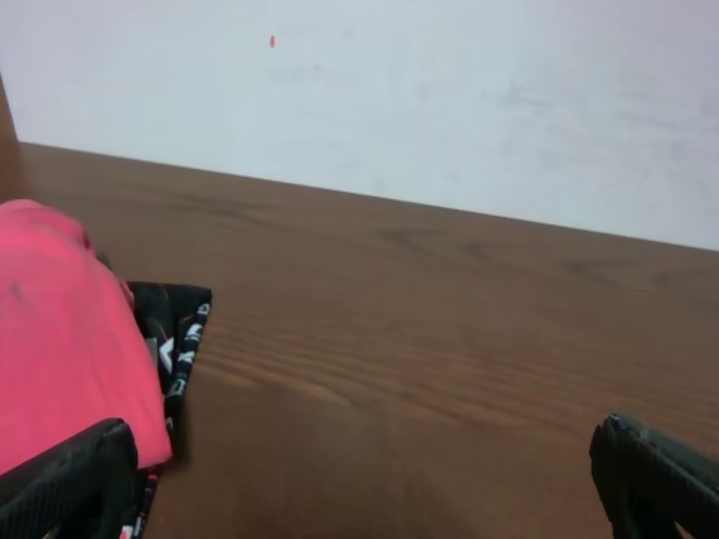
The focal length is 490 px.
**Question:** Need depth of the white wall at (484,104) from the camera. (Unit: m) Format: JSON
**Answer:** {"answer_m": 0.545}

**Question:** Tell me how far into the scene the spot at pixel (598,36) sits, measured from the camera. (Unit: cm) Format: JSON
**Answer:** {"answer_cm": 49.5}

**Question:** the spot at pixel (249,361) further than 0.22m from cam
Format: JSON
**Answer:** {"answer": true}

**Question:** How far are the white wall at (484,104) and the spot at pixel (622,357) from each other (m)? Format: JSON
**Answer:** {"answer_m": 0.309}

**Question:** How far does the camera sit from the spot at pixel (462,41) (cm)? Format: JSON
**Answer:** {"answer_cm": 51.8}

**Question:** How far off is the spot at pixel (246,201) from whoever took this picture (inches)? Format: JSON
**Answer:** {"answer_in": 22.4}

